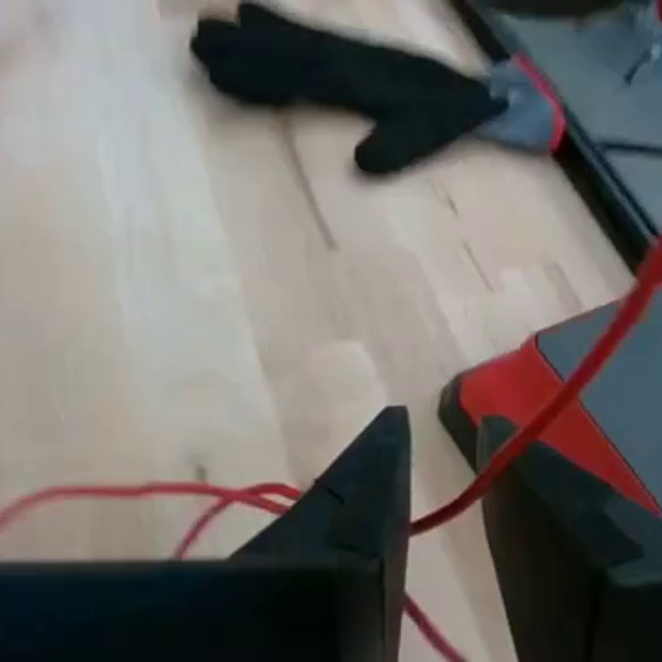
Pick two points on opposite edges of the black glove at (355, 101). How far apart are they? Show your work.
Actual span ≈ 15.0 cm
Edge pixels: (192, 51), (462, 135)
Apparent span = sqrt((462 - 192)^2 + (135 - 51)^2) = 283 px
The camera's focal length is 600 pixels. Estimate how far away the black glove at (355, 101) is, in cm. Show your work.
Distance from the camera = focal length * actual span / apparent span = 600 * 15.0 / 283 = 31.8 cm
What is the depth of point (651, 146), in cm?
230.4
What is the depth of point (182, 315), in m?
0.217
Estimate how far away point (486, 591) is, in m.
0.199
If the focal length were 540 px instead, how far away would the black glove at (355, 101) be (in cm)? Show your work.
Distance from the camera = focal length * actual span / apparent span = 540 * 15.0 / 283 = 28.6 cm
